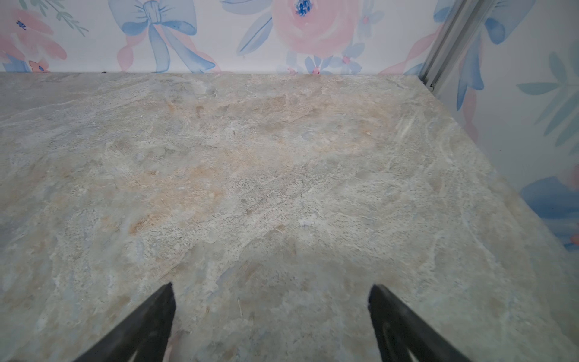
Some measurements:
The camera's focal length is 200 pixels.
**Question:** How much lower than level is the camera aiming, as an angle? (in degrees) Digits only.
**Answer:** 50

